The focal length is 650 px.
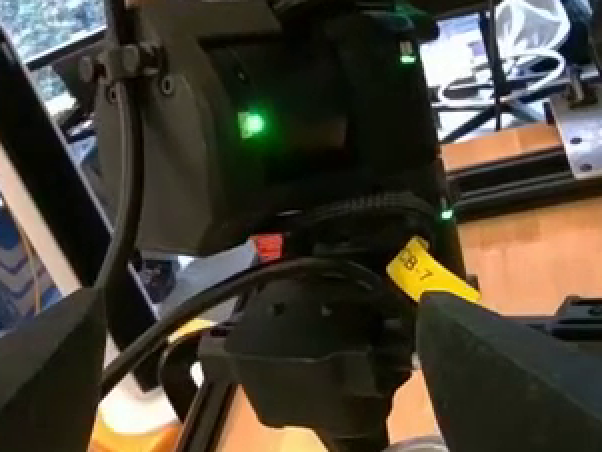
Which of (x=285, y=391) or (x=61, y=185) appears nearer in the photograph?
(x=285, y=391)

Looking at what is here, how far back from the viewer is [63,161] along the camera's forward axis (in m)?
1.25

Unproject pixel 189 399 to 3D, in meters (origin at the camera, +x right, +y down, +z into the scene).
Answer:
(-0.094, 0.143, 0.533)

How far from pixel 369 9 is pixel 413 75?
30mm

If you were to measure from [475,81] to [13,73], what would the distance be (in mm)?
2105

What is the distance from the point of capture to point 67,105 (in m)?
2.14

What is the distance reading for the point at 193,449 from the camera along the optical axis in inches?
18.40

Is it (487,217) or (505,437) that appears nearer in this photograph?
(505,437)

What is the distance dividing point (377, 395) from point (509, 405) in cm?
11.7

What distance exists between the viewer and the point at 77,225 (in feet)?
4.25

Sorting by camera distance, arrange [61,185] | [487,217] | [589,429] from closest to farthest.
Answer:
[589,429] < [487,217] < [61,185]

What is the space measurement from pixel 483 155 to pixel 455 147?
0.05 m

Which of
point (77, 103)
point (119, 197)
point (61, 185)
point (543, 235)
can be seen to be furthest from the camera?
point (77, 103)

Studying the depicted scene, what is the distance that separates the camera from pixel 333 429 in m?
0.21

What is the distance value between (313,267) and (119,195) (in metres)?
0.07

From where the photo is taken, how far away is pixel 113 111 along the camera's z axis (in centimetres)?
19.6

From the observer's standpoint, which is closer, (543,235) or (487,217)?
(543,235)

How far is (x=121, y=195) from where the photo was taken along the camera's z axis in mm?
201

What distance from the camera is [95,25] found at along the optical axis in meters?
3.40

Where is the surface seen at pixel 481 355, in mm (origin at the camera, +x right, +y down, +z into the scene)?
(23, 17, 91)

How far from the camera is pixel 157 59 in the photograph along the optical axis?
179mm

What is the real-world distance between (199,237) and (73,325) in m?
0.10

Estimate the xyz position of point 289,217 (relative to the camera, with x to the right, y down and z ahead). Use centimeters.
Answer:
(-0.5, -0.3, 20.9)
